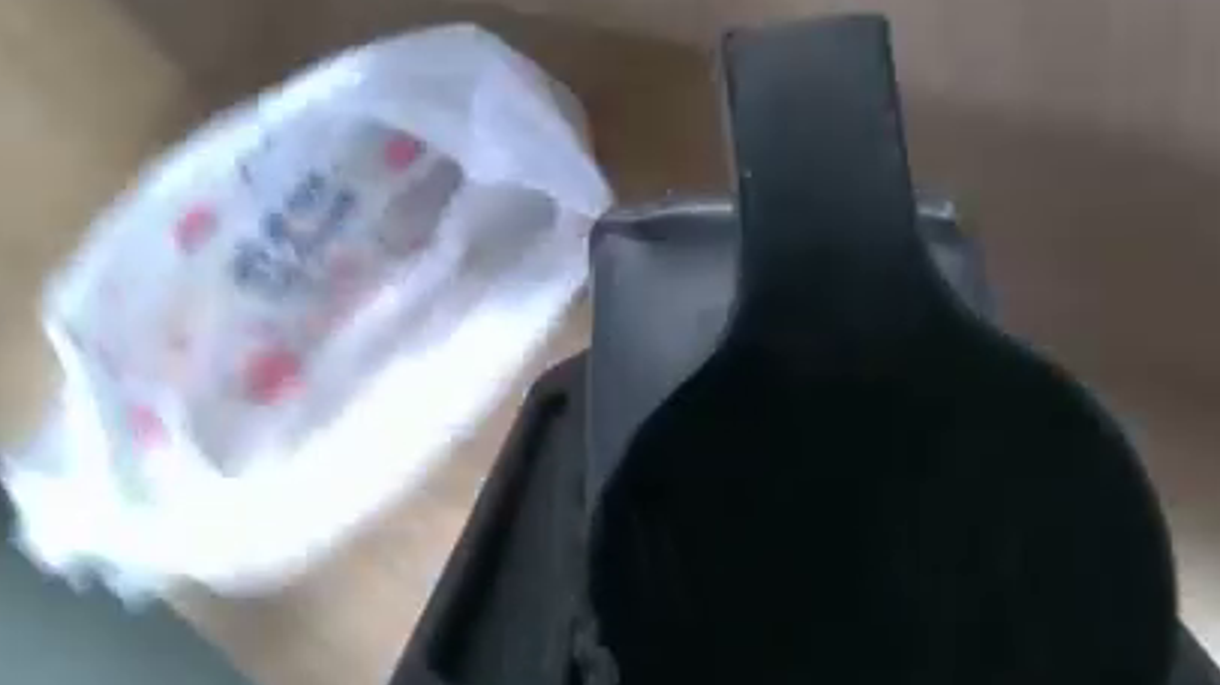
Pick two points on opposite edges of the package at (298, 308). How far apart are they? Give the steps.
Physical span ≈ 34.5 cm
Edges: (44, 563), (537, 70)
Span in pixels = √((537 - 44)² + (563 - 70)²) = 697 px
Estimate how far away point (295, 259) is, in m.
0.640
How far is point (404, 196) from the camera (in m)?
0.643
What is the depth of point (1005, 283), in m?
0.505
